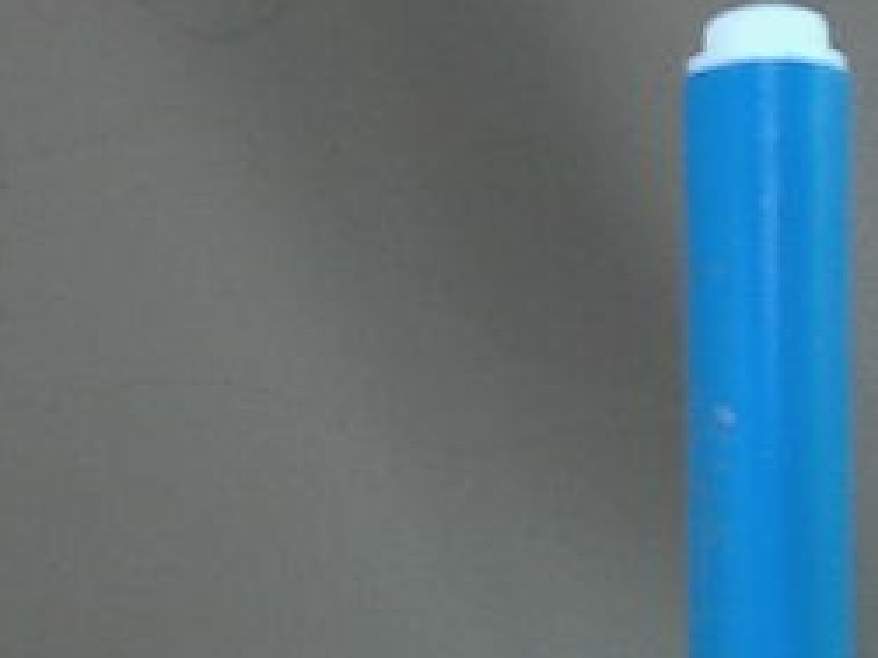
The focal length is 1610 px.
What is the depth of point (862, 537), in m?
0.457
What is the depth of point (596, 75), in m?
0.411
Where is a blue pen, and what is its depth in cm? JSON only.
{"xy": [767, 82], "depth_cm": 13.9}
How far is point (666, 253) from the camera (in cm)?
42.8
